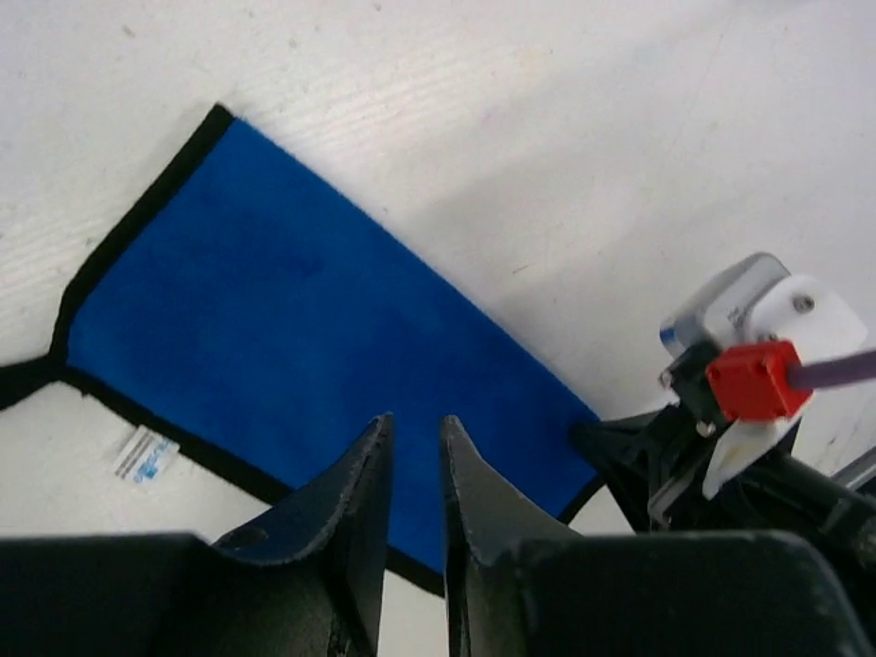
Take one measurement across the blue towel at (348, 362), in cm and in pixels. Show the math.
Actual size ≈ 14.7 cm
Opposite edges: (253, 490), (423, 263)
Size in the image = √((423 − 253)² + (490 − 263)²) = 284 px
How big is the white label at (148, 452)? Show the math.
Actual size ≈ 2.7 cm
Opposite edges: (133, 481), (158, 434)
Size in the image = √((158 − 133)² + (481 − 434)²) = 53 px
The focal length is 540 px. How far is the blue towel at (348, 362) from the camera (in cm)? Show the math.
Distance from the camera = focal length × actual size ÷ size in the image = 540 × 14.7 ÷ 284 = 28.0 cm
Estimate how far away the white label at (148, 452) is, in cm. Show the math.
Distance from the camera = focal length × actual size ÷ size in the image = 540 × 2.7 ÷ 53 = 27.5 cm
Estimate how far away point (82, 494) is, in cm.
25.1
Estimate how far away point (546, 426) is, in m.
0.319
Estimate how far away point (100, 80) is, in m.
0.220
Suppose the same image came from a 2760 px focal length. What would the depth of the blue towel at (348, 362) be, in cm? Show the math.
Distance from the camera = focal length × actual size ÷ size in the image = 2760 × 14.7 ÷ 284 = 142.9 cm
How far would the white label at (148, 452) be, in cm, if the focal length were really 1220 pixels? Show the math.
Distance from the camera = focal length × actual size ÷ size in the image = 1220 × 2.7 ÷ 53 = 62.2 cm
